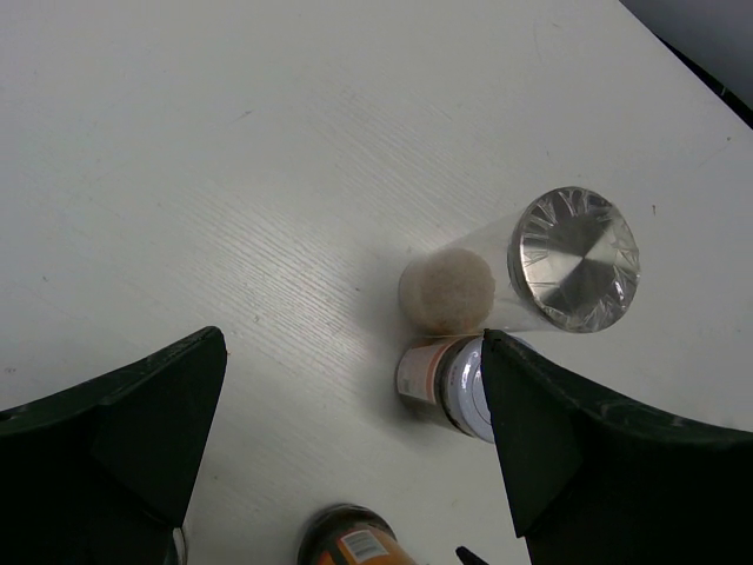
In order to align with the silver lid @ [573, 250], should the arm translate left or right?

Right

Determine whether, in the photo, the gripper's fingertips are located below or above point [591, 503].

Above

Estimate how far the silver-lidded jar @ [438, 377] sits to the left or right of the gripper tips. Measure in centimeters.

Right by 4.6 centimetres

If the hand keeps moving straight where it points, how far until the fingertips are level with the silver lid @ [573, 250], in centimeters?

6.5 centimetres

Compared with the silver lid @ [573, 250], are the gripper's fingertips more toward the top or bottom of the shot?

Bottom

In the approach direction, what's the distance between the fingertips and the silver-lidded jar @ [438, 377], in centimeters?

4.9 centimetres

